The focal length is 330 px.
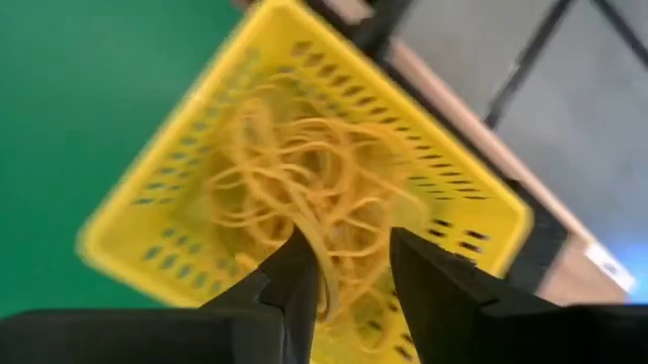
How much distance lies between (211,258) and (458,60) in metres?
1.220

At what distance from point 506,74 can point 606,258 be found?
45.09 inches

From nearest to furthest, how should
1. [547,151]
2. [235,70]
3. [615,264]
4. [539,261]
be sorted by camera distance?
1. [235,70]
2. [539,261]
3. [615,264]
4. [547,151]

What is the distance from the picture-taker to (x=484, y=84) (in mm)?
1190

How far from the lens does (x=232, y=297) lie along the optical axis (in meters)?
0.061

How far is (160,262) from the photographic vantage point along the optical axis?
124 millimetres

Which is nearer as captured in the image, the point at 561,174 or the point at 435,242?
the point at 435,242

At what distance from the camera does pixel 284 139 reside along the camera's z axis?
152mm

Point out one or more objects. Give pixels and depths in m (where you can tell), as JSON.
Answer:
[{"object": "yellow band strand", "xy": [323, 265]}, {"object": "yellow basket", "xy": [133, 222], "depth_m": 0.120}]

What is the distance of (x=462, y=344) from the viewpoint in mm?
72

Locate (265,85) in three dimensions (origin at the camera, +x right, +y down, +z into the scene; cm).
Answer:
(-2.8, -4.4, 14.9)

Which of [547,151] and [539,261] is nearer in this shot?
[539,261]

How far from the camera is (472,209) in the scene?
0.175 meters

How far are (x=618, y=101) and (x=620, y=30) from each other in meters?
0.295

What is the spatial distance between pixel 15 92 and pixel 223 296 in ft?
0.517

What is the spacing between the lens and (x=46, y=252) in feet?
0.490

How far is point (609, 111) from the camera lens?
1370 millimetres

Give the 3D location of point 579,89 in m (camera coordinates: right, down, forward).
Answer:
(1.019, -0.379, 1.317)
